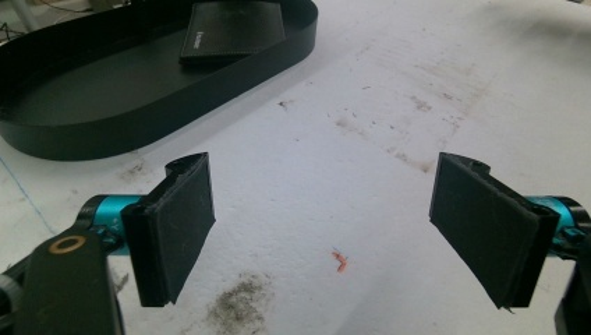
**Question:** In this picture, how far from the camera is the point at (503, 131)? I need it in m.
**Answer:** 0.237 m

**Question:** Camera-to-flat black wallet near (232, 28) range? I need it in m.
**Answer:** 0.303 m

**Question:** What depth would a depth sensor at the camera report for the point at (92, 170)? I need it in m.
**Answer:** 0.192 m

